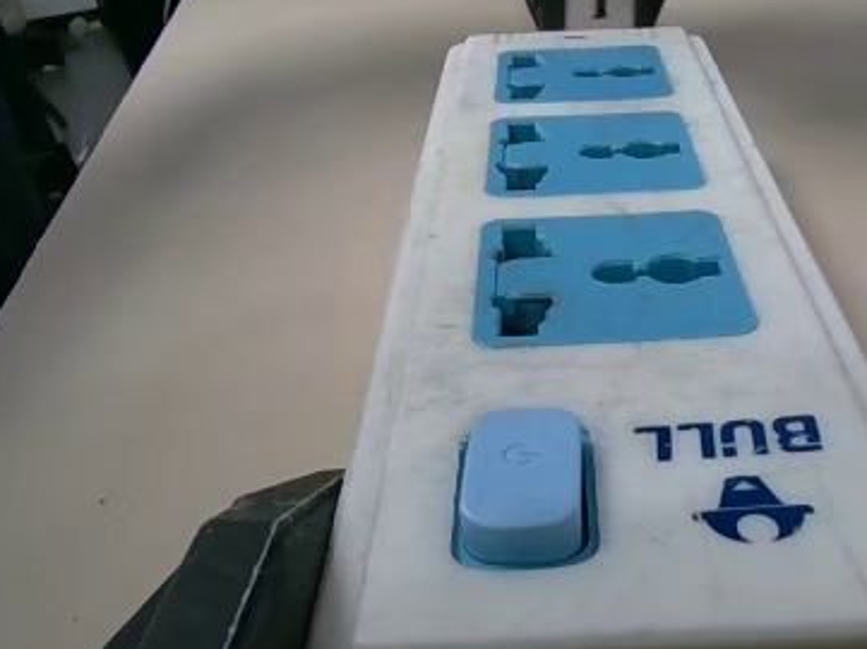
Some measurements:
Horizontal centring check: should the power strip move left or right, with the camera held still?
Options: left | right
left
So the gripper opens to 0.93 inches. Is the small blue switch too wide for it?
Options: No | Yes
No
